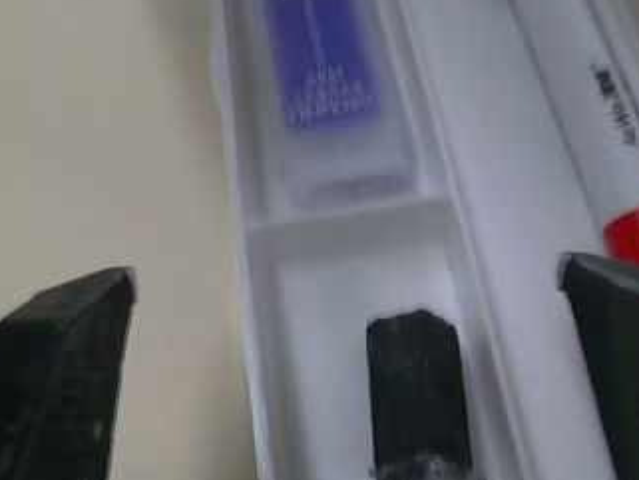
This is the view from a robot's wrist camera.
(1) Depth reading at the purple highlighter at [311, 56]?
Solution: The purple highlighter at [311, 56] sits about 6.6 inches away.
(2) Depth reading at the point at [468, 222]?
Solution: The point at [468, 222] sits about 6.1 inches away.
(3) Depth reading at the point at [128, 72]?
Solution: The point at [128, 72] sits about 6.8 inches away.
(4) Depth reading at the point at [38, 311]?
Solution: The point at [38, 311] sits about 3.2 inches away.
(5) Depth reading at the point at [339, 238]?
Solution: The point at [339, 238] sits about 6.1 inches away.
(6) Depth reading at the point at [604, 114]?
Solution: The point at [604, 114] sits about 6.3 inches away.
